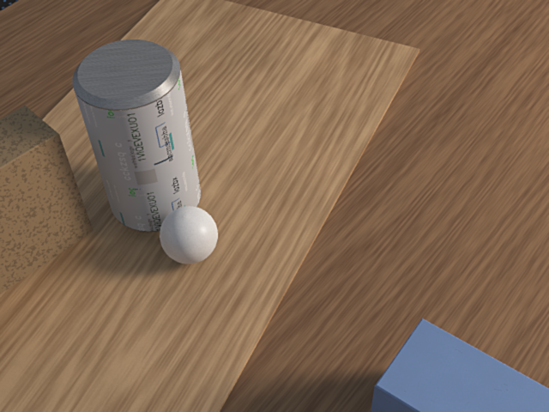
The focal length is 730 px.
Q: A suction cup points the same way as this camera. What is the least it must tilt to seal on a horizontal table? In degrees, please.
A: 41
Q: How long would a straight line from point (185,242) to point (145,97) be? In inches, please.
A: 4
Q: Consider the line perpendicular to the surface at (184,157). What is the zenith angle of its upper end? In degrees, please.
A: 90
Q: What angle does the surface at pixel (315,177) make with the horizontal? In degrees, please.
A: 0
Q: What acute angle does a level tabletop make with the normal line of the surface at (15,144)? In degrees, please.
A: 90
